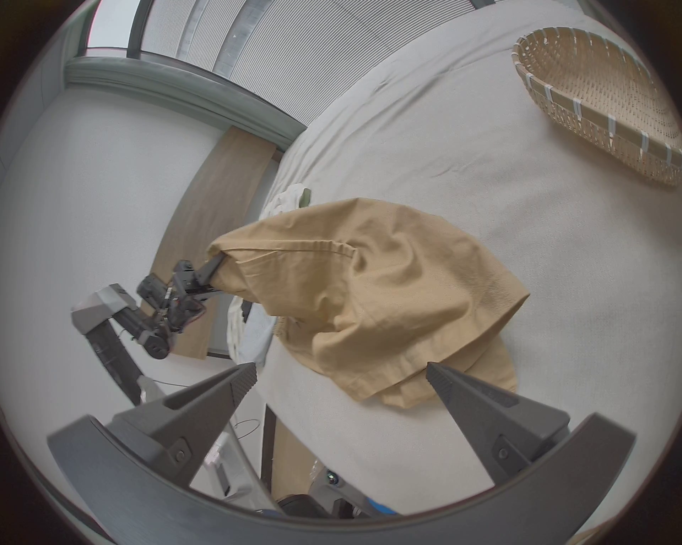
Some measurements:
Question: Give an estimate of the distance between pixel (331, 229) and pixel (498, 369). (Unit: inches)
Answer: ~9 inches.

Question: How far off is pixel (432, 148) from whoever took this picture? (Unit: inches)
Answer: ~9 inches.

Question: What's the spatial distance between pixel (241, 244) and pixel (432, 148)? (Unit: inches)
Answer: ~13 inches.

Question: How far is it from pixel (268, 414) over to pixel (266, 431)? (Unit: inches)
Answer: ~6 inches.

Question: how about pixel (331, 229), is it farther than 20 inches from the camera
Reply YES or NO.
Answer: NO.

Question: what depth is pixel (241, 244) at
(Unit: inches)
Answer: ~10 inches.

